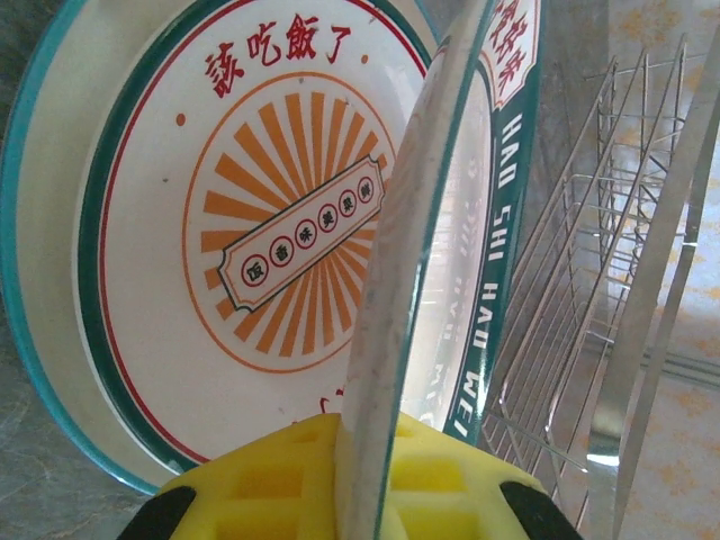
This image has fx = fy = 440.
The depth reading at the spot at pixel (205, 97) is 4.8 inches.
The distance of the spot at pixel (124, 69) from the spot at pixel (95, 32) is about 0.3 inches.
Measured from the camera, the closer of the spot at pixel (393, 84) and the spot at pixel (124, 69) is the spot at pixel (124, 69).
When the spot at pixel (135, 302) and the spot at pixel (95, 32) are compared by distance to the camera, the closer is the spot at pixel (95, 32).
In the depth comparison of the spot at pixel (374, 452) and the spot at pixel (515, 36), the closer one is the spot at pixel (374, 452).
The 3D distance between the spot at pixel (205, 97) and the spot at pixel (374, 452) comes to 4.1 inches.
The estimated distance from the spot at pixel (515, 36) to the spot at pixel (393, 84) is 2.5 inches.
